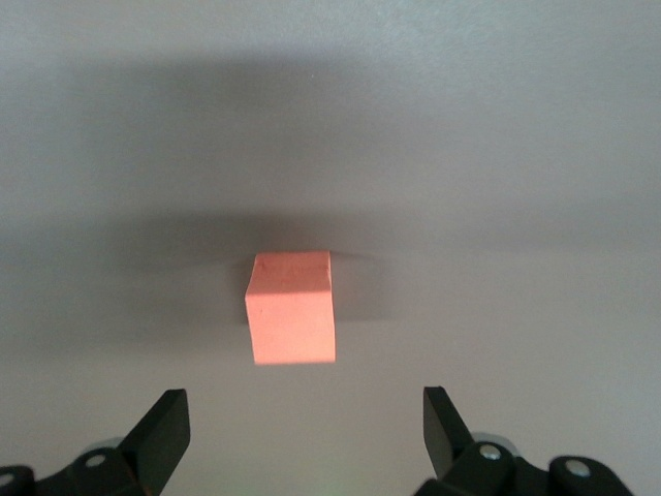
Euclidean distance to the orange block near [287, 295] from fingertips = 12.4 centimeters.
